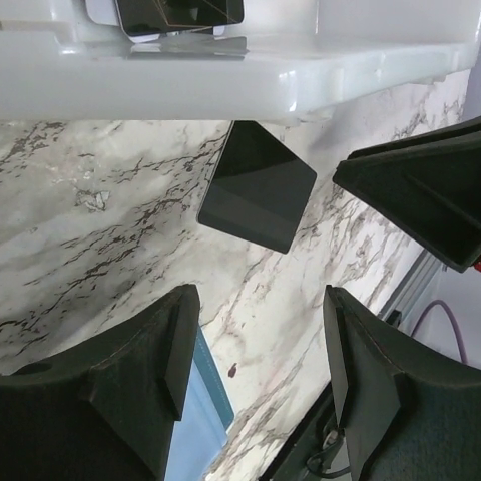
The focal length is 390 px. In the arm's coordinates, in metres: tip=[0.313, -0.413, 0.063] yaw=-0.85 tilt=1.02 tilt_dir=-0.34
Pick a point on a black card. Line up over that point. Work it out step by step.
Black card: at (258, 195)
Spot straight below the gripper: (179, 262)
Gap right in the image ≈ 0.054 m
Gap up in the image ≈ 0.016 m
Image right, in the arm's axes = (cos(yaw), sin(yaw)) = (cos(-0.85), sin(-0.85)) = (0.660, -0.751)
Image up, in the arm's axes = (-sin(yaw), cos(yaw)) = (0.751, 0.660)
Move = gap right × image right + gap up × image up = 0.054 × (0.660, -0.751) + 0.016 × (0.751, 0.660) = (0.048, -0.030) m
Goal = tip + move = (0.313, -0.413) + (0.048, -0.030) = (0.361, -0.443) m
Length of the move = √(0.048² + (-0.030)²) = 0.057 m
Lined up already (within 0.02 m)? 0.057 ≥ 0.02, so no
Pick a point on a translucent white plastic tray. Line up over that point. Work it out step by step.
Translucent white plastic tray: at (32, 59)
Spot straight below the gripper: (179, 262)
Gap right in the image ≈ -0.064 m
Gap up in the image ≈ 0.082 m
Image right, in the arm's axes = (cos(yaw), sin(yaw)) = (cos(-0.85), sin(-0.85)) = (0.660, -0.751)
Image up, in the arm's axes = (-sin(yaw), cos(yaw)) = (0.751, 0.660)
Move = gap right × image right + gap up × image up = -0.064 × (0.660, -0.751) + 0.082 × (0.751, 0.660) = (0.019, 0.102) m
Goal = tip + move = (0.313, -0.413) + (0.019, 0.102) = (0.332, -0.311) m
Length of the move = √(0.019² + 0.102²) = 0.104 m
Lined up already (within 0.02 m)? 0.104 ≥ 0.02, so no
